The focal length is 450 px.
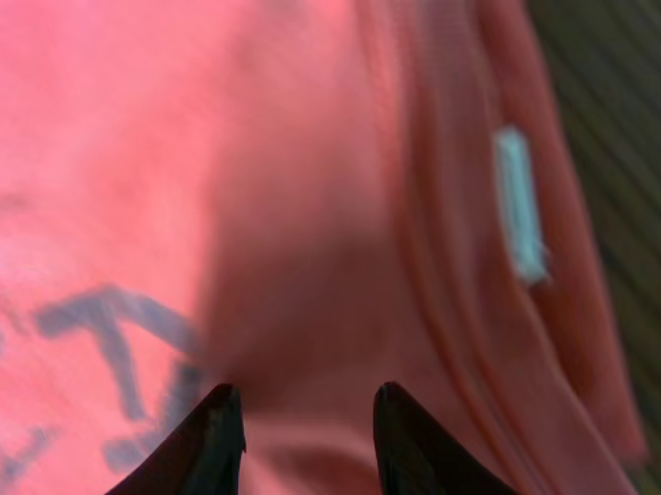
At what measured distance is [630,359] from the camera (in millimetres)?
148

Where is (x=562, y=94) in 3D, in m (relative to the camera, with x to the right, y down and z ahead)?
(0.070, -0.047, 0.138)

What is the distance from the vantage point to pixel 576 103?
139mm

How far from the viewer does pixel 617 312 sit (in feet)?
0.480

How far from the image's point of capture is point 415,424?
0.240 feet

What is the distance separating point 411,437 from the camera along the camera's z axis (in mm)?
69

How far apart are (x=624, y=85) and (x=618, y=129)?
0.013m

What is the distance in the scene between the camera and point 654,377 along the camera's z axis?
0.489 ft

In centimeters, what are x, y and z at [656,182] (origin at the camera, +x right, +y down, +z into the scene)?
(10.1, -2.0, 14.3)

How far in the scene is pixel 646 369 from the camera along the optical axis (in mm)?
149

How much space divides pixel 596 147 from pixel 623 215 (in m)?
0.023

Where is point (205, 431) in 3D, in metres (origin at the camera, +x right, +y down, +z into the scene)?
(-0.020, 0.029, 0.070)

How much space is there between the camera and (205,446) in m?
0.066

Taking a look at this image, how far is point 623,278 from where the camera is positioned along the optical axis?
145mm
